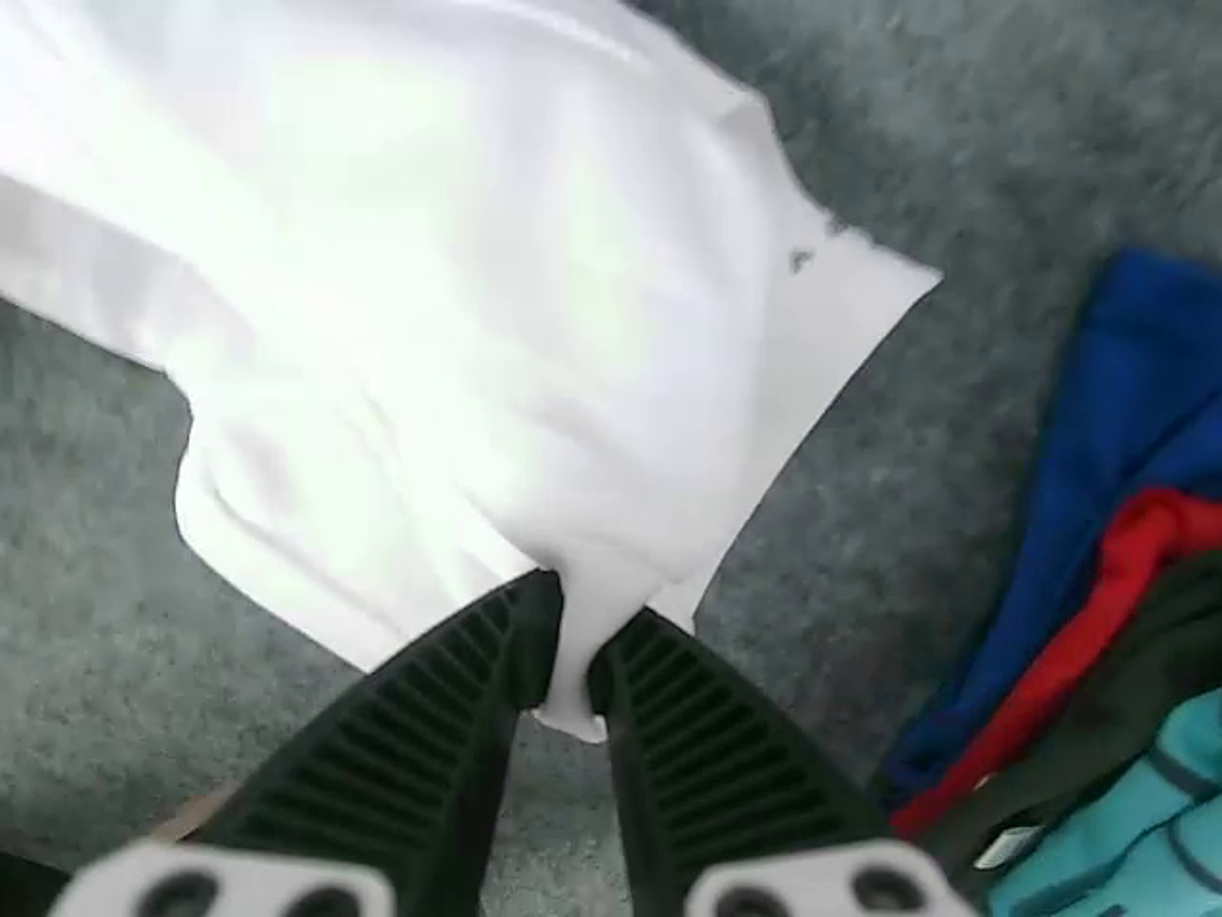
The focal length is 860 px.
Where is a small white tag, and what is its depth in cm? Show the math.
Position in the image: (1012, 841)
Opposite edges: (985, 869), (1028, 825)
Size in pixels = √((1028 − 985)² + (869 − 825)²) = 62 px
True size ≈ 1.5 cm
Depth = focal length × true size ÷ size in pixels = 860 × 1.5 ÷ 62 = 20.8 cm
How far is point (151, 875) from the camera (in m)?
0.07
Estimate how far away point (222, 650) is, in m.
0.24
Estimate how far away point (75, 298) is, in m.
0.19
